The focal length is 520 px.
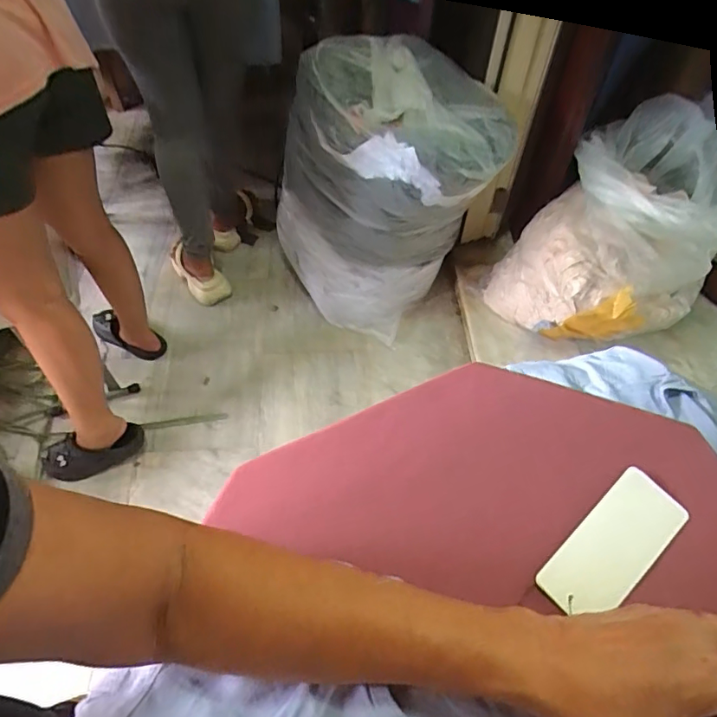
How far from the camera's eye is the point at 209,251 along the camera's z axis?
1.496 m

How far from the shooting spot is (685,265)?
122.9cm

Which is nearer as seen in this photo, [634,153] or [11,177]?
[11,177]

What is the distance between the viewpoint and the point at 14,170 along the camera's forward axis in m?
0.829

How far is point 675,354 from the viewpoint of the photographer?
58.03 inches

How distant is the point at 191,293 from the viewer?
155.9 cm

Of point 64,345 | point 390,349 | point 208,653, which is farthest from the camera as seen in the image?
point 390,349

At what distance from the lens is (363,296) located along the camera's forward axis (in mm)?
1487

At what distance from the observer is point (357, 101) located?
1275 millimetres

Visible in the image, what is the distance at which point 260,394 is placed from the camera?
4.572 ft

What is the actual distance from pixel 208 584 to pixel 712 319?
1749 mm

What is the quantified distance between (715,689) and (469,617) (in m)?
0.117

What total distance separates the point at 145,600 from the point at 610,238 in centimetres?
127.7

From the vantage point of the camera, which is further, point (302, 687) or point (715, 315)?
point (715, 315)

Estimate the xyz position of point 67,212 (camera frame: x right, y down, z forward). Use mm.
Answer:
(-632, -317, 1118)

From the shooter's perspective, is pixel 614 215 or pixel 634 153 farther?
pixel 634 153

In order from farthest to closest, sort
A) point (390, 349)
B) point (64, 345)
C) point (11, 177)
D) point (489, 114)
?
point (390, 349) > point (489, 114) > point (64, 345) > point (11, 177)

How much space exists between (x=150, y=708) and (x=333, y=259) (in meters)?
1.198

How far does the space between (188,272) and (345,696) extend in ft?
4.720

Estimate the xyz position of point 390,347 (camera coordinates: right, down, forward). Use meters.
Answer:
(0.097, -0.032, 1.535)

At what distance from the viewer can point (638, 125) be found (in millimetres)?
1353

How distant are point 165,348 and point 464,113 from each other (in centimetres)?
104.6

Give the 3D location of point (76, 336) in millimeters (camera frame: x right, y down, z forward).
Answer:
(-581, -46, 1062)
